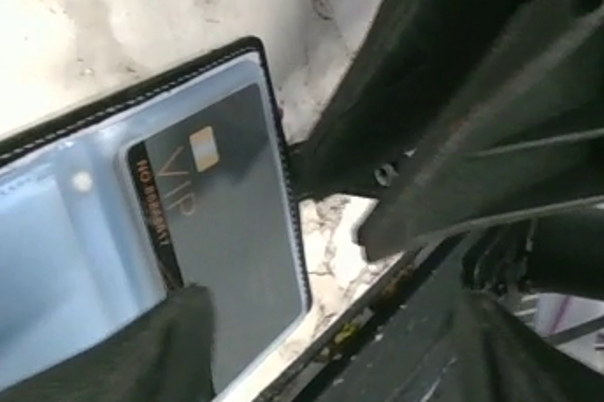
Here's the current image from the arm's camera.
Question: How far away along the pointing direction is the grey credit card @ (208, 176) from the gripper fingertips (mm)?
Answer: 53 mm

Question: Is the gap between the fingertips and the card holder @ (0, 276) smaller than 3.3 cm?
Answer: No

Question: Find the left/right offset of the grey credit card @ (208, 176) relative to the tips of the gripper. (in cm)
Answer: Left 3.7 cm

